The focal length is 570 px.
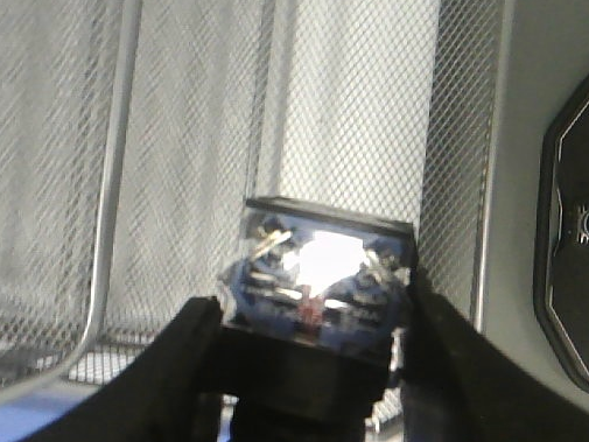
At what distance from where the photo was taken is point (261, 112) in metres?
0.354

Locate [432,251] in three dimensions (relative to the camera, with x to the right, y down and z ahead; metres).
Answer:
(0.080, 0.018, 0.330)

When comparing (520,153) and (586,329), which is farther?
(520,153)

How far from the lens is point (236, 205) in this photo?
35.7 cm

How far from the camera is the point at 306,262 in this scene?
0.367 ft

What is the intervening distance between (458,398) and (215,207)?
0.945 ft

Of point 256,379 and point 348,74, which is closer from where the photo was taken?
point 256,379

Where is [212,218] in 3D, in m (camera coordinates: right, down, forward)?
(-0.051, -0.002, 0.359)

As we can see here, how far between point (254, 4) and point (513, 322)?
0.836 meters

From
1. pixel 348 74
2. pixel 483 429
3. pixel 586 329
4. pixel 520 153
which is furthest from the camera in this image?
pixel 520 153

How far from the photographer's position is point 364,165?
1.124 ft

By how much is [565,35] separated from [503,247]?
1.263 ft

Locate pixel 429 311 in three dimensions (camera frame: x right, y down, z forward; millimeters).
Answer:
(26, 17, 108)

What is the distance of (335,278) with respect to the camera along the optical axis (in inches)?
4.35

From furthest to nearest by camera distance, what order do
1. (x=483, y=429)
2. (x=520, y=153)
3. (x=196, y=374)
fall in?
(x=520, y=153), (x=196, y=374), (x=483, y=429)

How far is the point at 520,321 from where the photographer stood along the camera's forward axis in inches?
39.71

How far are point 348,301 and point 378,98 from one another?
0.251 m

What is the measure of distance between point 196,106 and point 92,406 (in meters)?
0.295

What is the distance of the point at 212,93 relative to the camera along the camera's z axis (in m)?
0.355

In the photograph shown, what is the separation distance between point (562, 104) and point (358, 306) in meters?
0.998

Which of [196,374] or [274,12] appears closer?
[196,374]

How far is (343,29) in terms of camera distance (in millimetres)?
346

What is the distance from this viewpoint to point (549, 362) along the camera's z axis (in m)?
0.997
